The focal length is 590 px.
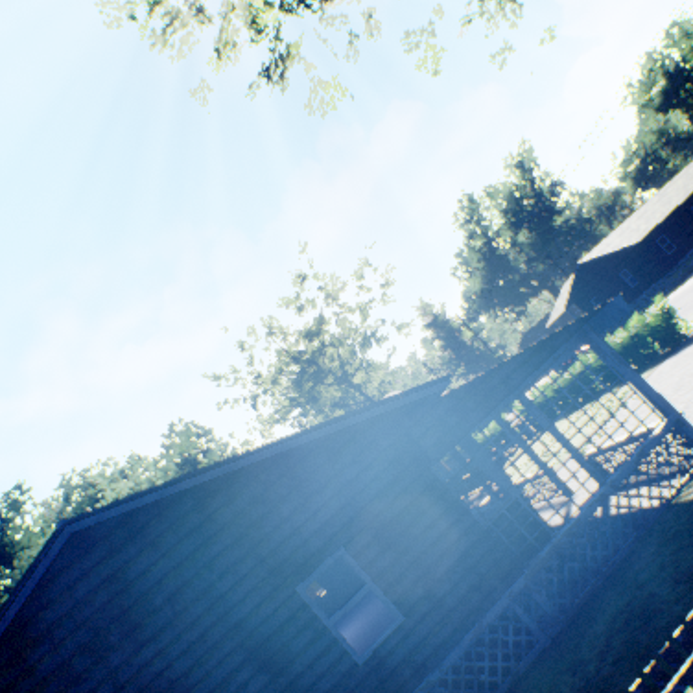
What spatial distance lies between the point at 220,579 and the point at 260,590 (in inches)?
27.0

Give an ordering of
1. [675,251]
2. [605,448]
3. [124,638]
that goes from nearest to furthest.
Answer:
[124,638], [605,448], [675,251]

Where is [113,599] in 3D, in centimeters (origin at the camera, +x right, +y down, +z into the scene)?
(-370, 408, 913)

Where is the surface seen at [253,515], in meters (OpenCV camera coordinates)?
(-1.57, 2.92, 9.82)

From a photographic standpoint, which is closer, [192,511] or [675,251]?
[192,511]

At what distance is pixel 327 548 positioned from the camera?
9.72 m

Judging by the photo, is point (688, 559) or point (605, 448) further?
point (605, 448)

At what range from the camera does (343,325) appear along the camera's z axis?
2114 inches

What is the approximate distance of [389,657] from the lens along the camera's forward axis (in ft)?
30.1

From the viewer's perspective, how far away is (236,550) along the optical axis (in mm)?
9582

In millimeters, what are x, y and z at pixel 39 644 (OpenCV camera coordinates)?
(-4721, 4631, 8805)

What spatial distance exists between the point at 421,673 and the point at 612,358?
6.95 m

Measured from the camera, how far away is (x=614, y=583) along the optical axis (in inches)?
376

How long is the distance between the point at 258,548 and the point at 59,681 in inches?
138

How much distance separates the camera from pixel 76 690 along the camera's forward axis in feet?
28.2

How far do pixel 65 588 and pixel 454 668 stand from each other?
25.8 ft

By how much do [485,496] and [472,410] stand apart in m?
12.2

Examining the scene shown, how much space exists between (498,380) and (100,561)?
7.42 meters

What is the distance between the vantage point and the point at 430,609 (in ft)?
31.2

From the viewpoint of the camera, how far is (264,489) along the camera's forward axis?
10.00 meters

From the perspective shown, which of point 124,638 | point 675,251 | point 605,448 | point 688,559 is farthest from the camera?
point 675,251

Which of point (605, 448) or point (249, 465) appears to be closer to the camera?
point (249, 465)

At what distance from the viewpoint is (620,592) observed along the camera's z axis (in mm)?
9109
